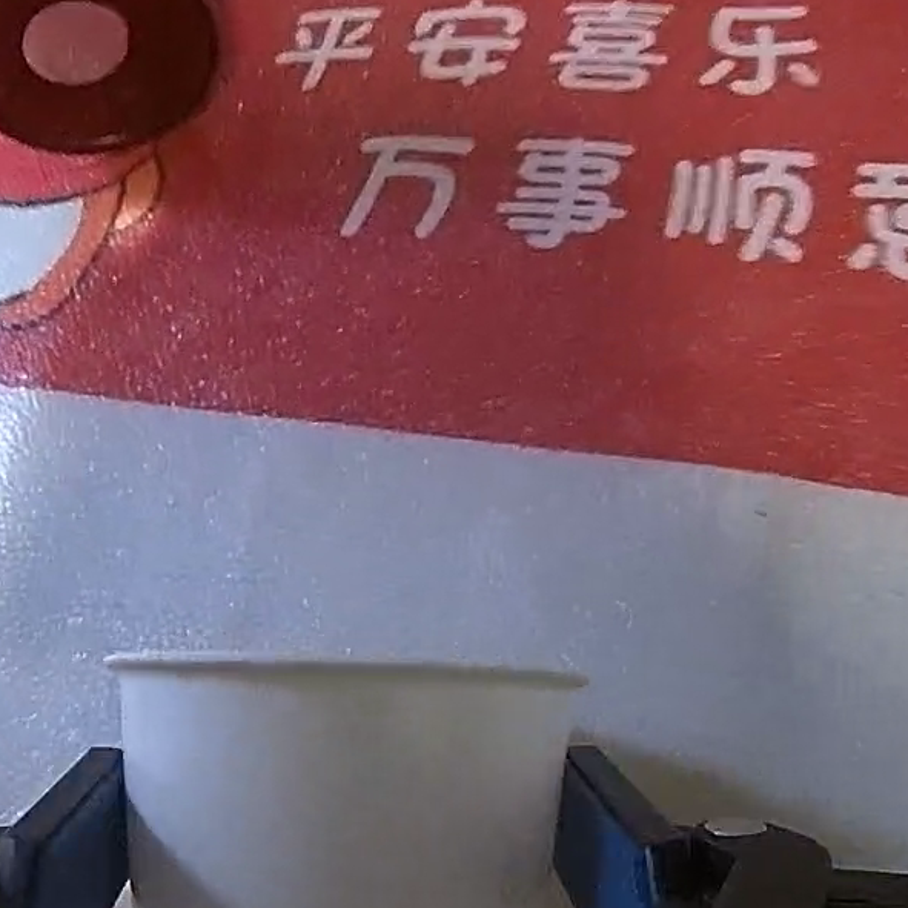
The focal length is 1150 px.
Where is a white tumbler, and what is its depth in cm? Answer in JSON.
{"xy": [341, 828], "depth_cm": 11.5}
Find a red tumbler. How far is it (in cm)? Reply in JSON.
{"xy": [86, 45], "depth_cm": 24.8}
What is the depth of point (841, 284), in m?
0.194
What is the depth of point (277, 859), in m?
0.116
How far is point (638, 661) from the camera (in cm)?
17.9
